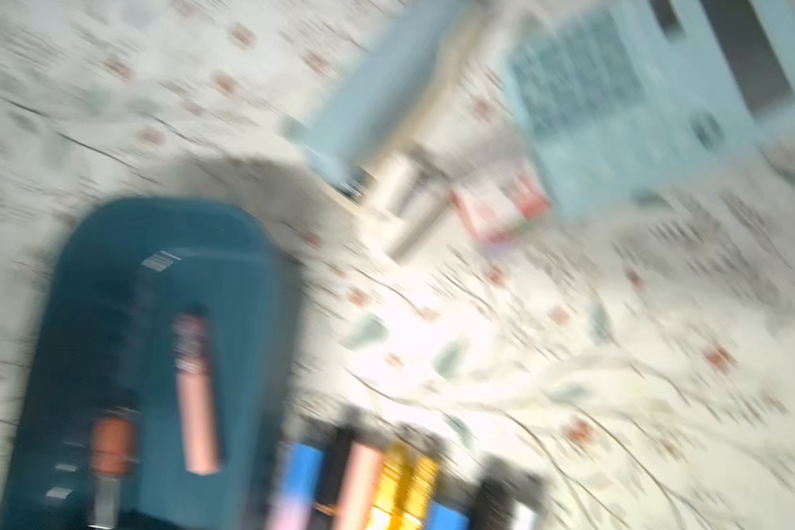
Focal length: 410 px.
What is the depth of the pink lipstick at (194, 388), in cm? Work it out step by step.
True span ≈ 10.8 cm
Opposite edges: (187, 314), (203, 475)
Apparent span = sqrt((203 - 187)^2 + (475 - 314)^2) = 162 px
Distance from the camera = focal length * true span / apparent span = 410 * 10.8 / 162 = 27.3 cm
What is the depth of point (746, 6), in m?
0.231
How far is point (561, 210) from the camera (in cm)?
25.5
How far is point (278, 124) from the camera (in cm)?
32.3
